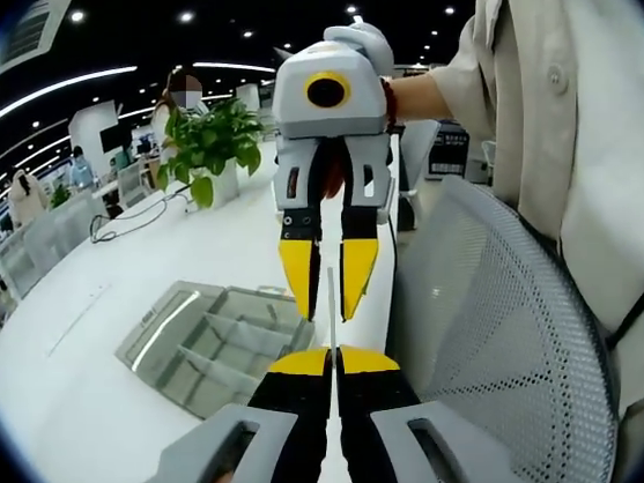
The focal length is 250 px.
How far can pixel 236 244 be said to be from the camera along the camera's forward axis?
0.477m

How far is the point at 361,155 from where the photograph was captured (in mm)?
161

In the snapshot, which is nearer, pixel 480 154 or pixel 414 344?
pixel 414 344

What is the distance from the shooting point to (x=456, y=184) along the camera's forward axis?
0.249 metres

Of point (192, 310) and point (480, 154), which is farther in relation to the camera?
point (480, 154)

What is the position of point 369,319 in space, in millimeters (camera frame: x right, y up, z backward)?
(57, -94, -280)

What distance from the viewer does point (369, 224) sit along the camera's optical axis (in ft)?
0.467

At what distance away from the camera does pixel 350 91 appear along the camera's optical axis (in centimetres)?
12.7

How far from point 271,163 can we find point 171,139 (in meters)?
0.561

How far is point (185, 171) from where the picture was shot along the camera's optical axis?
1.947 ft

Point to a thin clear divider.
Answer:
(332,310)

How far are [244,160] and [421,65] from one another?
5.964 metres

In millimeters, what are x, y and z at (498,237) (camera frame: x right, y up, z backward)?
(149, 3, -166)

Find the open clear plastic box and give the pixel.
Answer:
[217, 334]

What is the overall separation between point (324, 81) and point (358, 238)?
9.6 centimetres

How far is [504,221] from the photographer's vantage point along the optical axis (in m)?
0.162

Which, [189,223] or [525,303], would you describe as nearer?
[525,303]

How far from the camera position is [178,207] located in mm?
756

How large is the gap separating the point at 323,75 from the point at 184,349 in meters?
0.257
